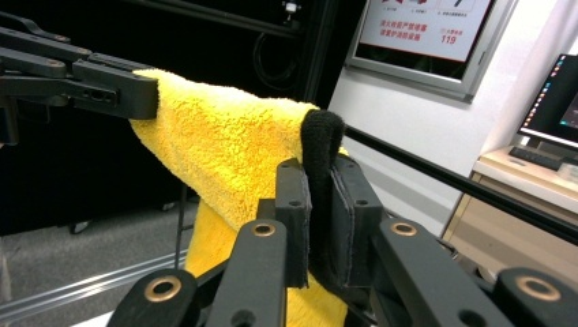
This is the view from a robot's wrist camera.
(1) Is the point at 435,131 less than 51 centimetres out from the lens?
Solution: no
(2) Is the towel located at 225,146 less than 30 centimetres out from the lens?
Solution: yes
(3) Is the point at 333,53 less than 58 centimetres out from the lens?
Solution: no
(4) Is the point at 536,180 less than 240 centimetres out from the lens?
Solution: yes
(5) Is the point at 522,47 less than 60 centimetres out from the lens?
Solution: no
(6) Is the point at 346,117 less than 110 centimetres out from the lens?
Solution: no
